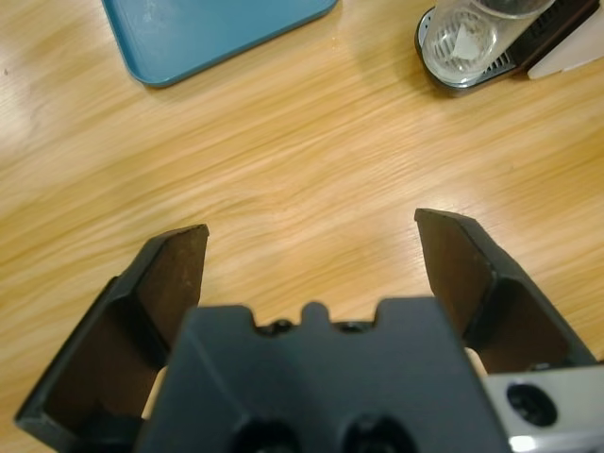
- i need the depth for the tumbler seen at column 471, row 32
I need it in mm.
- 203 mm.
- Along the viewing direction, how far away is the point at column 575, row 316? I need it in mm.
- 275 mm.
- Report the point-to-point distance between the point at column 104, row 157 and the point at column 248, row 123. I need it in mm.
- 159 mm.
